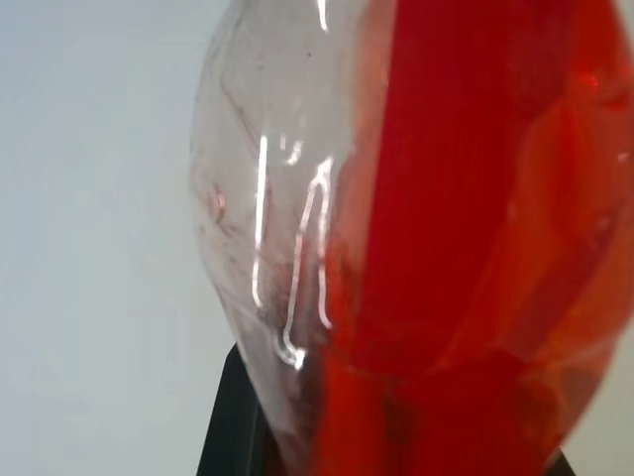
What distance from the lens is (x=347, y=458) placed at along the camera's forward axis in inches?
2.26

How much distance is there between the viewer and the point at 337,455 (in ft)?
0.19

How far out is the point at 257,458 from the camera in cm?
5.6

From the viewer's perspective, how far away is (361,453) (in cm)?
5.8
